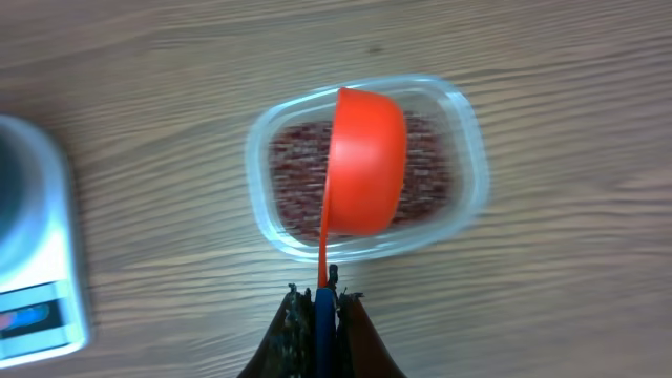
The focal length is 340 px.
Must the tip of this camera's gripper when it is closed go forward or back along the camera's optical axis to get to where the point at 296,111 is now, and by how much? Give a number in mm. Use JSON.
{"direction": "forward", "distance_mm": 153}

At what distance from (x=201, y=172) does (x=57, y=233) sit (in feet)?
0.424

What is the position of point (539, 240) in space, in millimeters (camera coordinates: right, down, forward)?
(179, 46, 294)

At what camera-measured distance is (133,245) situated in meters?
0.310

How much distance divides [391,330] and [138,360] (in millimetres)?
224

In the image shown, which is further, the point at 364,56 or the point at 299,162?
the point at 364,56

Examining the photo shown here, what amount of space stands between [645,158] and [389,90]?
0.800 ft

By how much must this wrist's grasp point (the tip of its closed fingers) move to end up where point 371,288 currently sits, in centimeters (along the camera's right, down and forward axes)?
(3.3, 5.3, 20.1)

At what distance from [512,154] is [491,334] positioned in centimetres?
15.7

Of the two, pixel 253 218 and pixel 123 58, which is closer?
pixel 253 218

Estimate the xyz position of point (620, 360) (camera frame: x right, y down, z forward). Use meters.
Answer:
(0.237, 0.143, 0.280)

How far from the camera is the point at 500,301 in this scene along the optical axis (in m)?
0.290

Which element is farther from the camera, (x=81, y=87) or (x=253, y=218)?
(x=81, y=87)

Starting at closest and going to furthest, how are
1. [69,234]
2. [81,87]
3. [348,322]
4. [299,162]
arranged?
[348,322], [299,162], [69,234], [81,87]

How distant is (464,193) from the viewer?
240mm

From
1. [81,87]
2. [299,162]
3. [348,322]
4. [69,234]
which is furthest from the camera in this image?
[81,87]

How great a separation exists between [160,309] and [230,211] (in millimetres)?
106

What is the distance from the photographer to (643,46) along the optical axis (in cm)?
30.9

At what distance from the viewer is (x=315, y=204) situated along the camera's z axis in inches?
10.18

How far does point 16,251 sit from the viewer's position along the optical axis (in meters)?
0.280

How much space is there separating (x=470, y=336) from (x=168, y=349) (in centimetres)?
26.2

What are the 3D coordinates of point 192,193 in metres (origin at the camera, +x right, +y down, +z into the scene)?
(-0.129, 0.006, 0.313)

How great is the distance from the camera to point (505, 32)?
1.038 feet

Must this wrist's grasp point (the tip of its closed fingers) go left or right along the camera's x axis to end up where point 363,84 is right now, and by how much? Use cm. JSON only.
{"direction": "right", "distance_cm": 2.2}

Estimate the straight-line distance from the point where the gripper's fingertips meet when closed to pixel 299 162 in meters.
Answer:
0.182

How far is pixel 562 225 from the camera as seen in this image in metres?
0.294

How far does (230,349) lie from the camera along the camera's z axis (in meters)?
0.295
